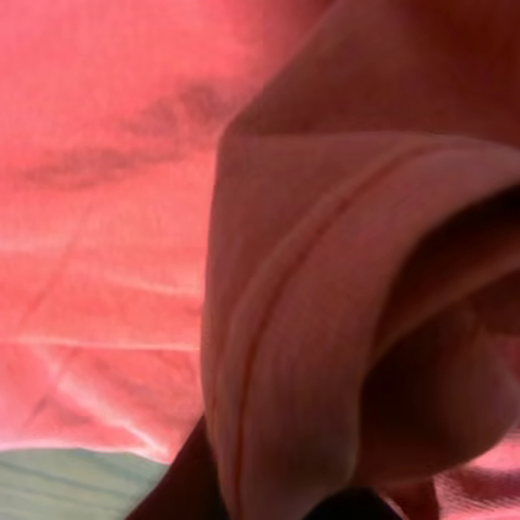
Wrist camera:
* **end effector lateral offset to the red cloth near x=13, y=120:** Left: 6.9 centimetres
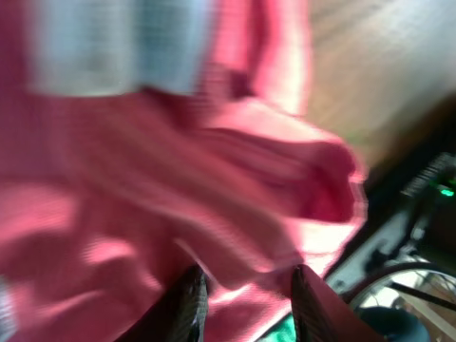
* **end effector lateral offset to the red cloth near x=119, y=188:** Left: 3.9 centimetres
